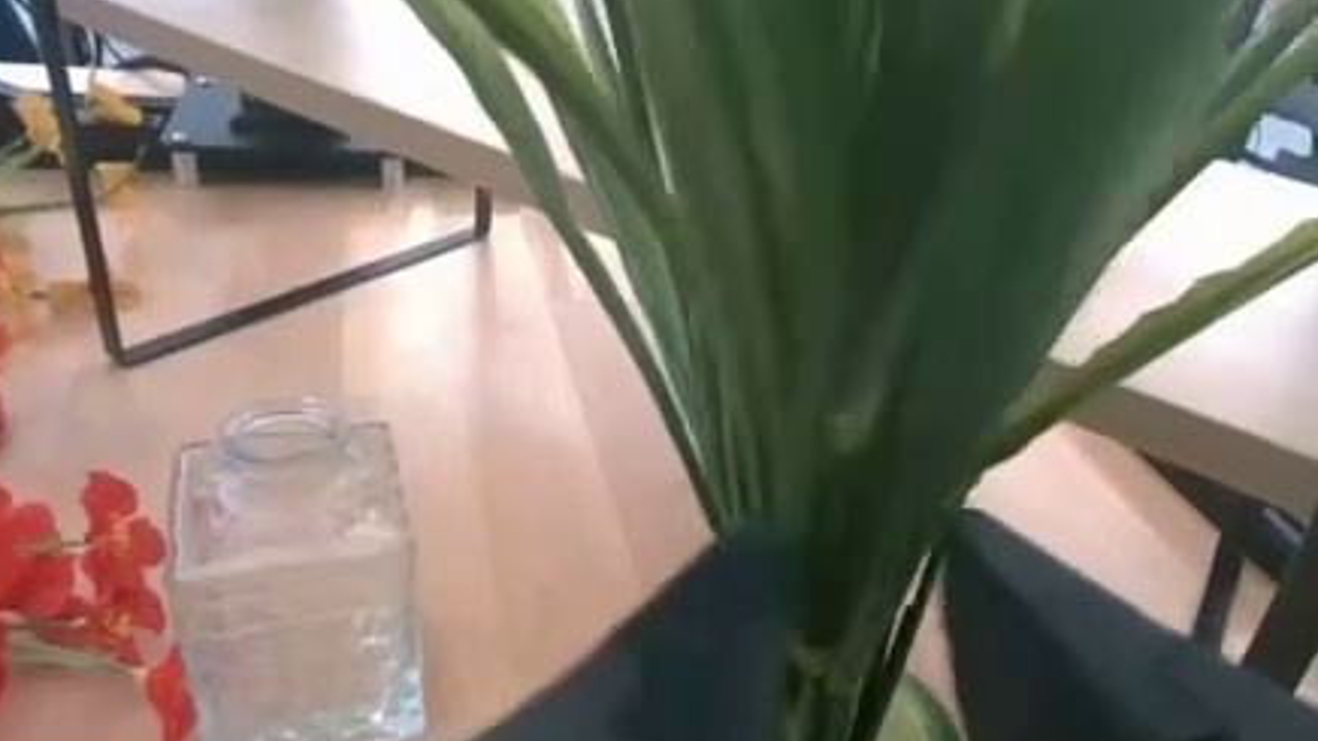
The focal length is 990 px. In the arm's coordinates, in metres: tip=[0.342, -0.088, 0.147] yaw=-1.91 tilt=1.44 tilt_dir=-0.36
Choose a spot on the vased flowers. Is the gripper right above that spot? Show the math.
Vased flowers: at (847, 310)
Going straight down, the gripper lands at: (870, 599)
Gap right in the image ≈ -0.010 m
Gap up in the image ≈ -0.008 m (as if seen from straight overhead; perspective puts the point's pixel above the landing spot)
Image right, in the arm's axes = (cos(yaw), sin(yaw)) = (cos(-1.91), sin(-1.91)) = (-0.333, -0.943)
Image up, in the arm's axes = (-sin(yaw), cos(yaw)) = (0.943, -0.333)
Move = gap right × image right + gap up × image up = -0.010 × (-0.333, -0.943) + (-0.008) × (0.943, -0.333) = (-0.004, 0.012) m
Goal = tip + move = (0.342, -0.088) + (-0.004, 0.012) = (0.338, -0.076) m
Distance to move = √((-0.004)² + 0.012²) = 0.013 m
Lined up (within 0.02 m)? 0.013 < 0.02, so yes
